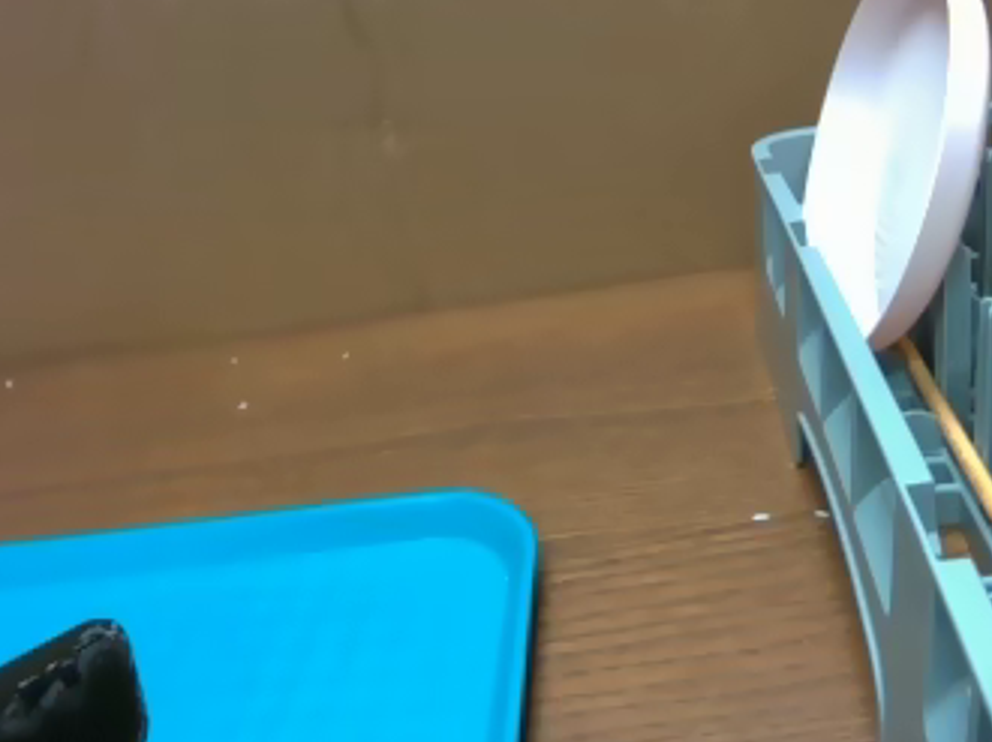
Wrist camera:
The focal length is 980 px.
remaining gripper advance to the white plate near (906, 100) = 0.387 m
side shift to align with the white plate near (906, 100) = 0.140 m to the right
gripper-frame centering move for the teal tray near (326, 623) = 0.109 m to the left, then 0.194 m down
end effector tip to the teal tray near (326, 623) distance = 0.315 m
